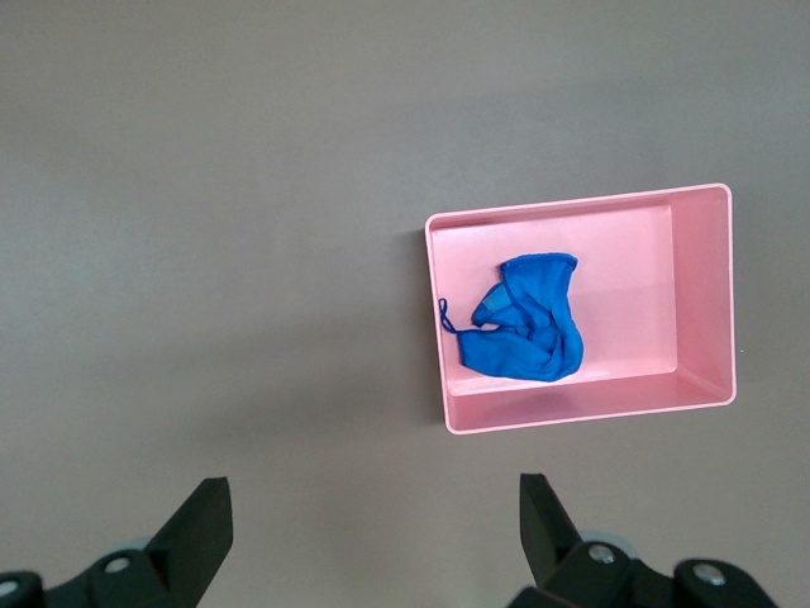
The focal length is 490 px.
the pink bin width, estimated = 33.8 cm
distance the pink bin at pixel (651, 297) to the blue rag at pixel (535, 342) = 16.1 cm
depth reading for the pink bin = 62.0 cm
